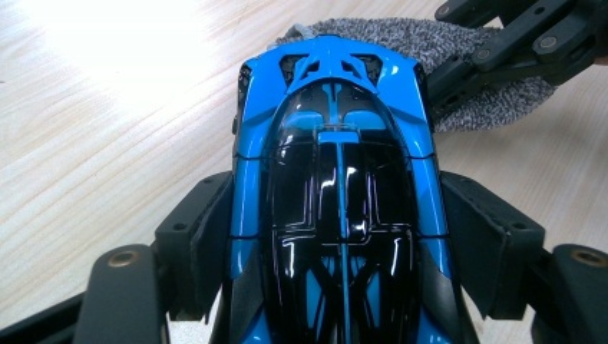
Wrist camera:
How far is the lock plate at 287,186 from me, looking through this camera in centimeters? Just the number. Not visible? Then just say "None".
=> None
Point to a glossy blue-and-black toy car, then give the depth in centimeters. Not visible? Then just say "None".
=> 337,188, 8 cm
How far away from the viewer does the spot at 52,141 sit in centimeters? Just the number.
=> 19
